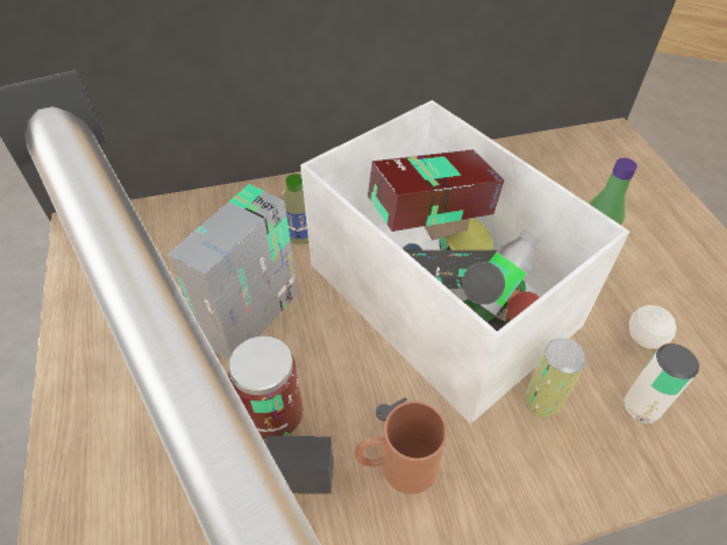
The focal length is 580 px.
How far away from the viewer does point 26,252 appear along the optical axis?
76.29 inches

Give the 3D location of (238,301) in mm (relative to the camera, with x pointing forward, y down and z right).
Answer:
(813, 40, -171)

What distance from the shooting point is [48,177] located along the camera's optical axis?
39.9cm

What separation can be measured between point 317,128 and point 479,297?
0.516 meters

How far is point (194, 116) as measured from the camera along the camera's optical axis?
1.005 meters

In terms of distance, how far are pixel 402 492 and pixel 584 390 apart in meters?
0.311

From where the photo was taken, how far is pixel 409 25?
3.200ft

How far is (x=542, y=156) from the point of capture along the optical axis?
1189mm

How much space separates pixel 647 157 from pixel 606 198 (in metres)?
0.424

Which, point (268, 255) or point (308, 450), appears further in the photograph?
point (268, 255)

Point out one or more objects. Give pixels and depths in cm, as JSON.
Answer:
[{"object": "bottle", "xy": [296, 209], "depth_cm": 96.3}, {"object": "box", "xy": [304, 462], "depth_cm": 70.4}, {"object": "ball", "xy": [652, 326], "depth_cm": 84.6}, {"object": "jar", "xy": [267, 384], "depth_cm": 69.8}]

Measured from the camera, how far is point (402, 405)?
2.341ft

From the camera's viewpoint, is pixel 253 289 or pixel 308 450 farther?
pixel 253 289

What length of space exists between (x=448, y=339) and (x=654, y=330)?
0.340 m

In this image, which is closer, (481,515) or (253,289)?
(481,515)

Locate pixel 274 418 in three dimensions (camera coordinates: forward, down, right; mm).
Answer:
(751, 186, -113)

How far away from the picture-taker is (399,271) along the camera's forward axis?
753mm

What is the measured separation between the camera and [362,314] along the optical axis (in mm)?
928
